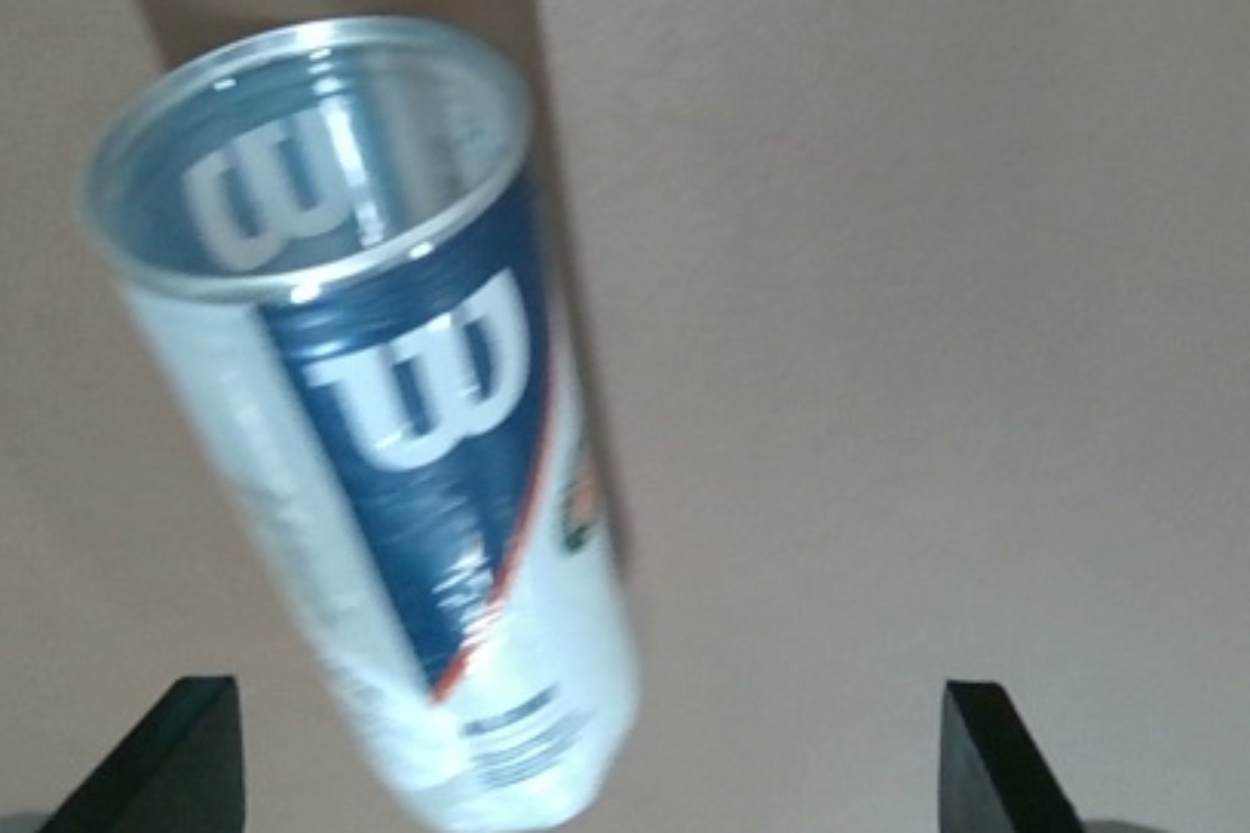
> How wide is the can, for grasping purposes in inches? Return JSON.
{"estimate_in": 2.7}
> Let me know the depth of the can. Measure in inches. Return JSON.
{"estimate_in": 9.6}
